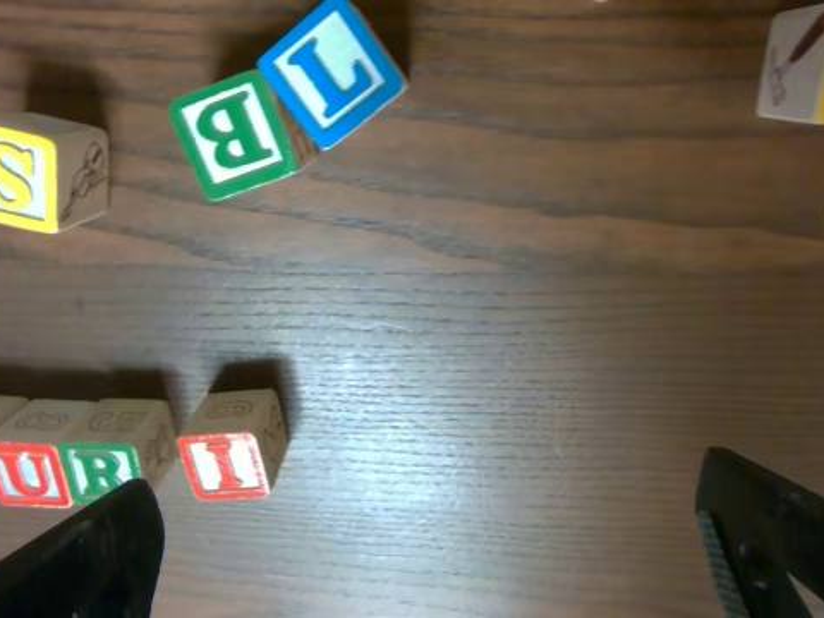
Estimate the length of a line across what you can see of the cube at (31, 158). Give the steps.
Physical span ≈ 3.7 cm
Endpoints: (31, 114), (31, 230)
Apparent span = 230 - 114 = 116 px
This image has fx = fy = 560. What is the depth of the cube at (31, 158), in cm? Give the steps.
Depth = focal length * physical span / apparent span = 560 * 3.7 / 116 = 17.9 cm
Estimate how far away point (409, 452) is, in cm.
23.5
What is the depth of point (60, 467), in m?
0.208
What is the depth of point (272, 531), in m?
0.256
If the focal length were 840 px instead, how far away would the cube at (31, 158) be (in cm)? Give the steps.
Depth = focal length * physical span / apparent span = 840 * 3.7 / 116 = 26.8 cm
